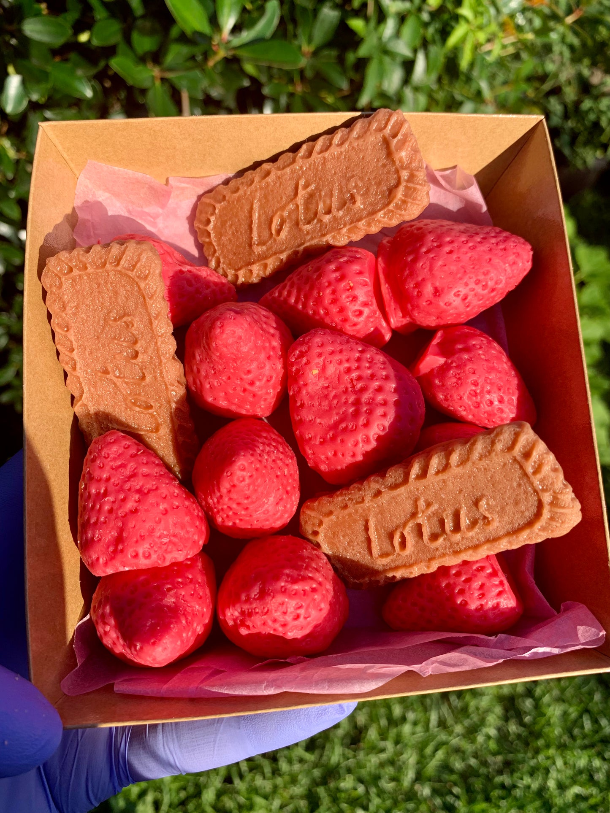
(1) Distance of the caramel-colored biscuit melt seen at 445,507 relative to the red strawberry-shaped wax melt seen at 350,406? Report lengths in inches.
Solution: 1.2 inches.
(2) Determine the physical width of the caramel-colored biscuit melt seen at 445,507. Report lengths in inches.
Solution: 1.0 inches.
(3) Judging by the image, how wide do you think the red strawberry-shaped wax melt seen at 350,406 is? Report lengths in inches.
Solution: 1.2 inches.
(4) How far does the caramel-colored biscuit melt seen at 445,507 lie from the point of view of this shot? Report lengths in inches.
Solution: 7.8 inches.
